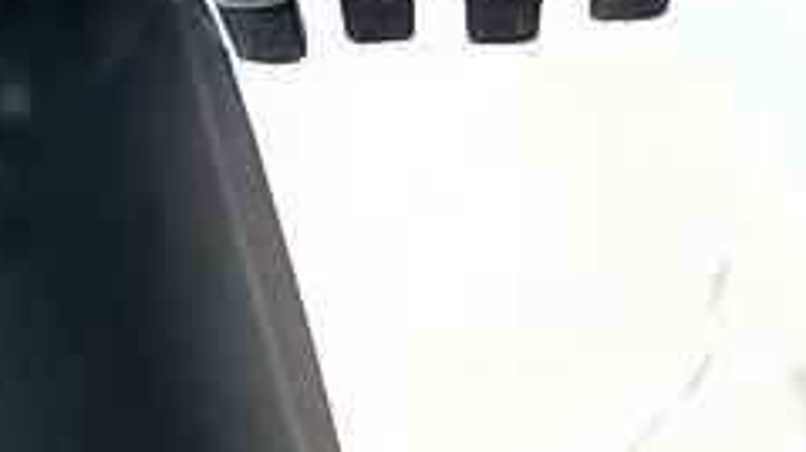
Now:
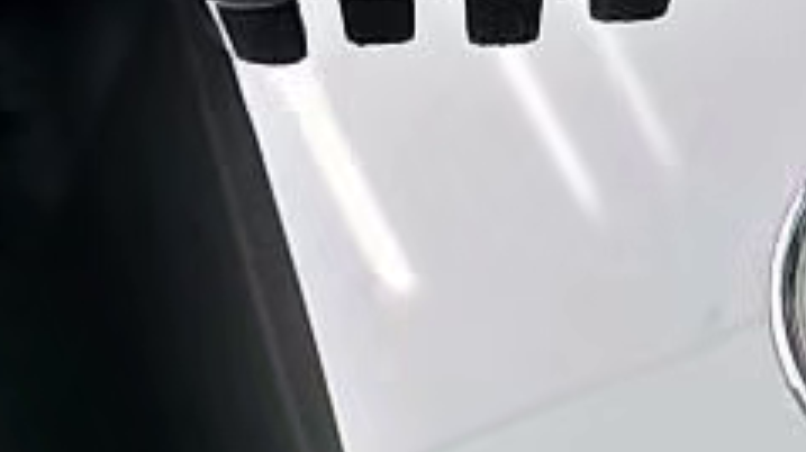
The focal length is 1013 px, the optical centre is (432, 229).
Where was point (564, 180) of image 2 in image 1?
out of view
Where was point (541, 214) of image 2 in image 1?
out of view
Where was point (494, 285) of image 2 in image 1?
out of view
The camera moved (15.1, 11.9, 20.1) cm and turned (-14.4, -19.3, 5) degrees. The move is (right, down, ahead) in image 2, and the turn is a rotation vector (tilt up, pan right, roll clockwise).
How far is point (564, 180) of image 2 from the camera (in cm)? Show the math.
Match in image 1: out of view, so can't triangulate
Estimated depth ≈ 65.4 cm
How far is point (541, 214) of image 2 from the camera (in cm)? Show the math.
Match in image 1: out of view, so can't triangulate
Estimated depth ≈ 66.6 cm
